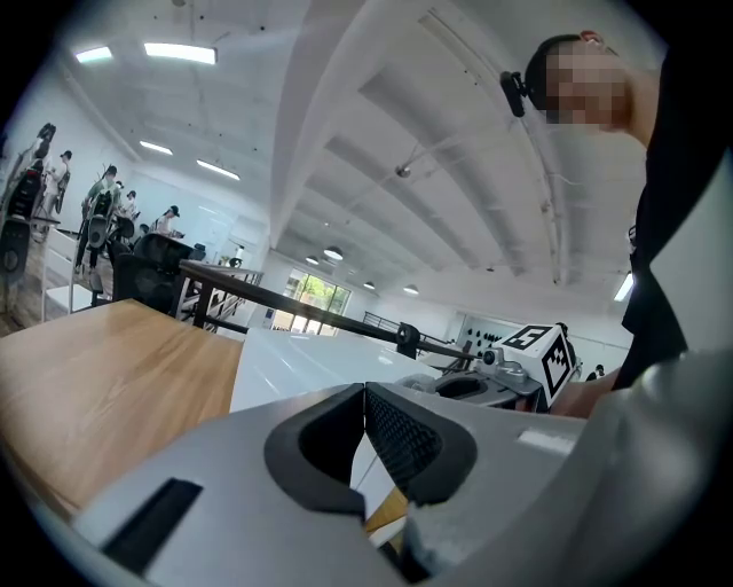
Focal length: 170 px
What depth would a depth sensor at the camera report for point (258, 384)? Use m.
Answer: Roughly 0.22 m.
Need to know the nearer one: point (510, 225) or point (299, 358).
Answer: Point (299, 358).
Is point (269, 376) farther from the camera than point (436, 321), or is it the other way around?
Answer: Point (436, 321).
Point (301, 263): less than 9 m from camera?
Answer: Yes.
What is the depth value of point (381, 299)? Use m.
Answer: Roughly 6.38 m.
